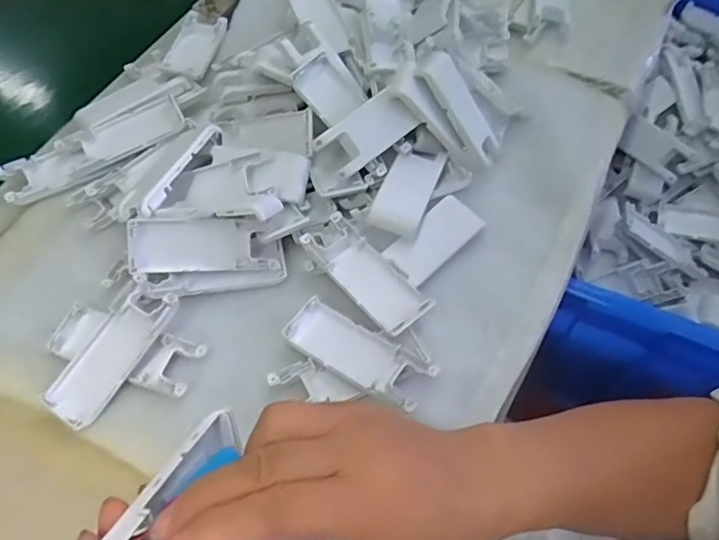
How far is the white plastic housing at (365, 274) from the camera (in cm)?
43.4
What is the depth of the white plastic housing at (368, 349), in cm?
40.2
